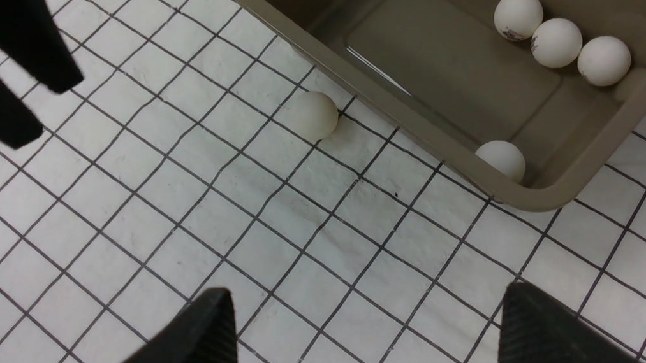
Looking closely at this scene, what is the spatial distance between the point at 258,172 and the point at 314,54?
0.11 meters

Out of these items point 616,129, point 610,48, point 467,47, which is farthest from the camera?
point 467,47

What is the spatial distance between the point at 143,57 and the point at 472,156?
315mm

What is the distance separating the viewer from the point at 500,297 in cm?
42.1

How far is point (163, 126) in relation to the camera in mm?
498

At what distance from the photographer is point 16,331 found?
442mm

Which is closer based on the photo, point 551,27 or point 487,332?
point 487,332

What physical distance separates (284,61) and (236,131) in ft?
0.26

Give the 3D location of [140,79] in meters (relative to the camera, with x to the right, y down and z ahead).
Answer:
(-0.160, -0.090, 0.518)

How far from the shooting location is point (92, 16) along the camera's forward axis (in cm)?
54.8

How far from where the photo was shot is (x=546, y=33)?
466mm

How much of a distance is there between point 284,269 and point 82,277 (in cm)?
15.5

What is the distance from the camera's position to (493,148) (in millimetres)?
434

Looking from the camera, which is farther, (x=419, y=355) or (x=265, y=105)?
(x=265, y=105)

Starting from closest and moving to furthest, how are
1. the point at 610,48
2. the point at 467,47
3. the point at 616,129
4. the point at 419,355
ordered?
the point at 616,129 < the point at 419,355 < the point at 610,48 < the point at 467,47

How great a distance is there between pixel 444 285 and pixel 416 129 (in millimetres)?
123

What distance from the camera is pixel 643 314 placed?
1.338 feet

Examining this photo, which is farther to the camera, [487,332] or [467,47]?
[467,47]

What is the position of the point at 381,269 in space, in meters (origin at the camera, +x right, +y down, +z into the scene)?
(0.044, 0.066, 0.436)

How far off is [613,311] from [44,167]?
1.508 feet

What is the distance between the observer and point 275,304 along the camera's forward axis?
0.43m

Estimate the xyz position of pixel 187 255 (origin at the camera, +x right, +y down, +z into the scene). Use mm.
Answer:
(-105, 57, 454)

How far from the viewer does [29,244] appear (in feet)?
1.53
